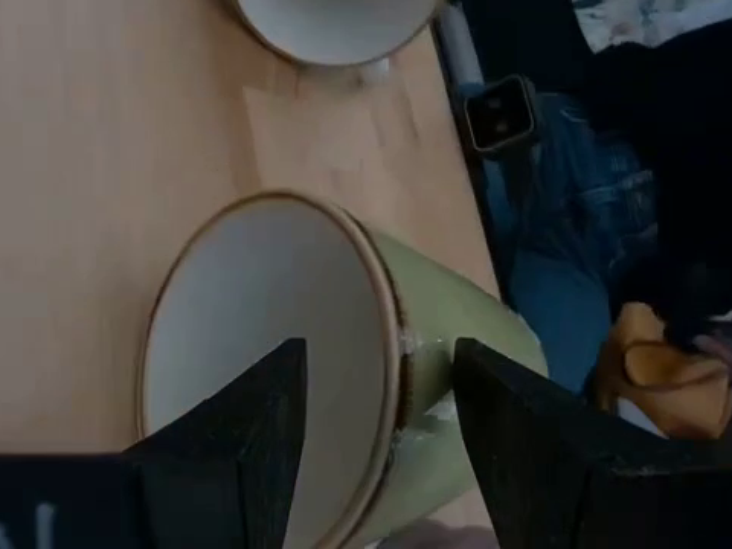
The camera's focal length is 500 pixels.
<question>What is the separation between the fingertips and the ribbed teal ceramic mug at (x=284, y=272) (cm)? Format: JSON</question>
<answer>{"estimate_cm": 4}</answer>
